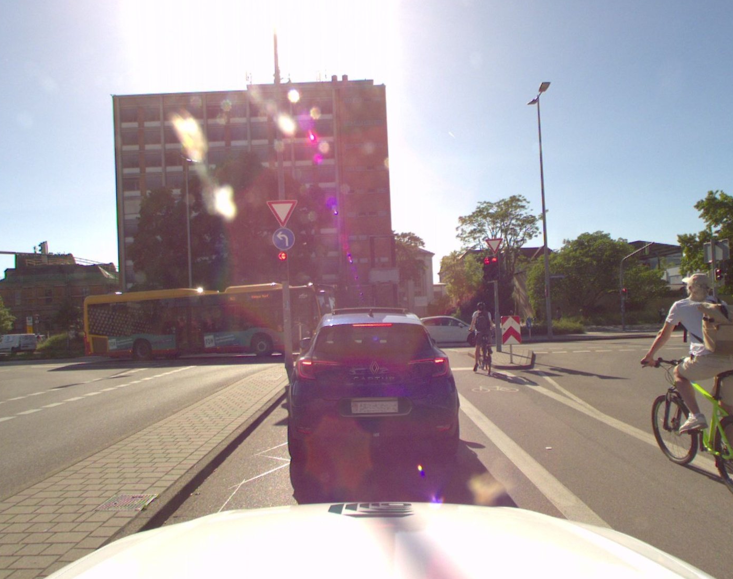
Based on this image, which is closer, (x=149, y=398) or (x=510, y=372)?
(x=149, y=398)

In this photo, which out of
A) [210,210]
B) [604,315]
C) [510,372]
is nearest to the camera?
[510,372]

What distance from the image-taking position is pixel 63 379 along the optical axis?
15577mm

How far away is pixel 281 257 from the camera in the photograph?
54777 millimetres

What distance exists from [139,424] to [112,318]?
18485 mm

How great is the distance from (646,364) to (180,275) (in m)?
49.6

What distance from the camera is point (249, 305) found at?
2201 cm

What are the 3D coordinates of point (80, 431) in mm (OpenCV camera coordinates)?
(-4040, 1985, 7053)

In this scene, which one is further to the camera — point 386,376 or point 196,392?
point 196,392

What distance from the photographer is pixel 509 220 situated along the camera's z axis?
70.5 meters

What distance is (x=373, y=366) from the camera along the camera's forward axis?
192 inches

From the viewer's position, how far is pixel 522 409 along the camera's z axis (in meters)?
7.79

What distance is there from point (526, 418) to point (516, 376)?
4561 mm

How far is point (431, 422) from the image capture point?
4894 millimetres

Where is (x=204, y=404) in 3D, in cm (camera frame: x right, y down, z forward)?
(-258, 182, 797)

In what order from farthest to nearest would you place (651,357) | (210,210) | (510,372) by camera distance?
1. (210,210)
2. (510,372)
3. (651,357)

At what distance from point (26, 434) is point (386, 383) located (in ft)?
18.0

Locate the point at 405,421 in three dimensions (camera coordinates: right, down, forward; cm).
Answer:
(37, 127, 490)

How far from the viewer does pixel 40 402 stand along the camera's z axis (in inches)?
411

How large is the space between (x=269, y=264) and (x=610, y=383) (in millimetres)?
53327

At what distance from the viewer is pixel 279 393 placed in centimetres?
906

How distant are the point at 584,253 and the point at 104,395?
135 ft

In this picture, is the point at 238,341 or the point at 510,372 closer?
the point at 510,372
